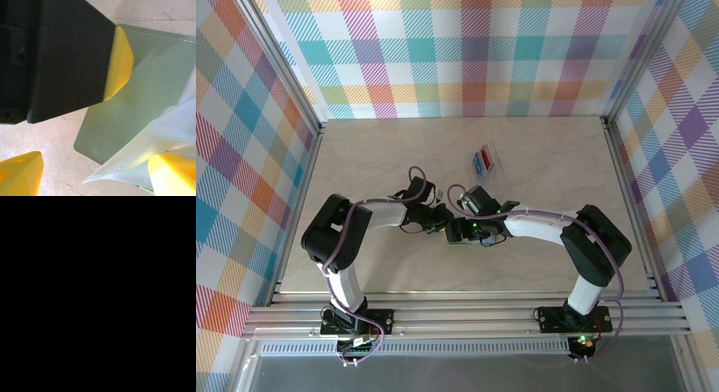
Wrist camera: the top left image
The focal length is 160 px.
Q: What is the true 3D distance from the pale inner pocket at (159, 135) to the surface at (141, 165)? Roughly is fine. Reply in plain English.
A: It's about 27mm.
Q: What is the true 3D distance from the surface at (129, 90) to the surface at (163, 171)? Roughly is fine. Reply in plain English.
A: It's about 60mm.
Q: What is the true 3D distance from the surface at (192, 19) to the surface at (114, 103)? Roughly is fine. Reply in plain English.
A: It's about 73mm.
